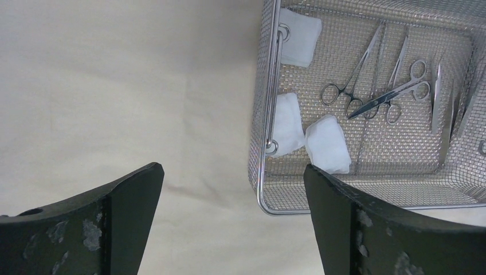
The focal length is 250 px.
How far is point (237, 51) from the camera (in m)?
0.28
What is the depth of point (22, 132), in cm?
25.6
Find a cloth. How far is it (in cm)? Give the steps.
Location: (304, 25)
Opposite edges: (293, 64), (301, 15)
Size in the image = √((301 - 293)² + (64 - 15)²) = 50 px
Physical size ≈ 5.4 cm
Distance = focal length × physical size / size in the image = 250 × 5.4 / 50 = 27.0 cm
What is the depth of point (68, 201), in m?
0.09
